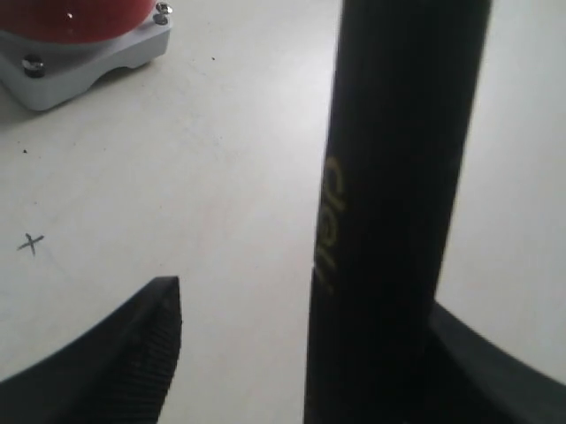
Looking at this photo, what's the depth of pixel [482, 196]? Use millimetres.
327 millimetres
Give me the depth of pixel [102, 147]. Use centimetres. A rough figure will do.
21 centimetres
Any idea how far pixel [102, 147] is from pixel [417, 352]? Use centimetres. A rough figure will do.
18 centimetres
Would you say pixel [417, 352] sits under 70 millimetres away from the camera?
no
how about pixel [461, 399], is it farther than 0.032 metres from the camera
yes
